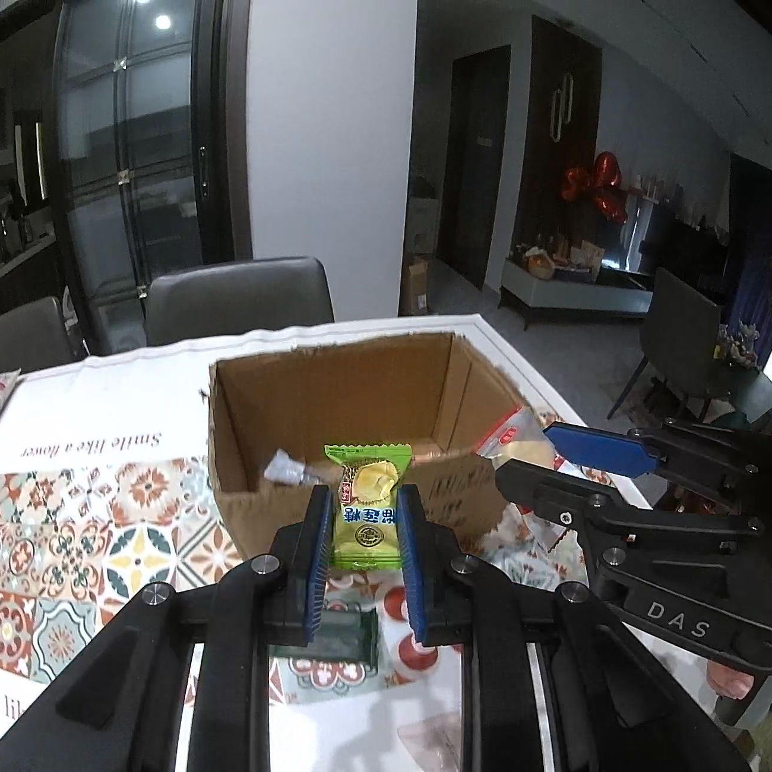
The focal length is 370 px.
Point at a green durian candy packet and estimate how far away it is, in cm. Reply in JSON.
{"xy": [373, 470], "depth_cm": 12.2}
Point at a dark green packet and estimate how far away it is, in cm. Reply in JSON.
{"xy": [346, 636], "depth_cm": 25.1}
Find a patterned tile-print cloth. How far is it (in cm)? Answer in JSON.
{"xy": [92, 537], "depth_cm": 30.3}
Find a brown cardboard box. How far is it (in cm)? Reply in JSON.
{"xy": [429, 392], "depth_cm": 38.6}
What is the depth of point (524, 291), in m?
2.180
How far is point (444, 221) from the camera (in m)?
3.194
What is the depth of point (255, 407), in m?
0.330
